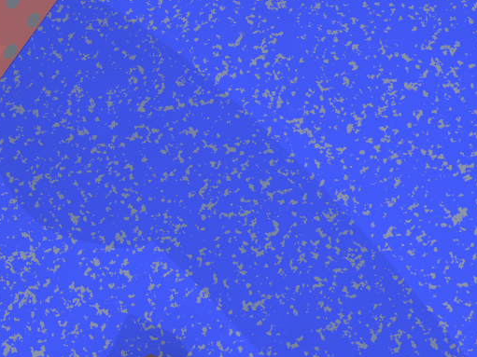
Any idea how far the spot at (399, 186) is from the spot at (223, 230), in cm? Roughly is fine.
Just about 9cm.
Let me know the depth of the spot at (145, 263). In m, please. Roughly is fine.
I'd estimate 0.26m.
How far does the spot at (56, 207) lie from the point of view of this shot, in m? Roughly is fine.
I'd say 0.27m.
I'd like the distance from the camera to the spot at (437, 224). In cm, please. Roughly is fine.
Around 25cm.
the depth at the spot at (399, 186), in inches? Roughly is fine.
Looks like 10in.
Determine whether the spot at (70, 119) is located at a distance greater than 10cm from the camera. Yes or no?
yes
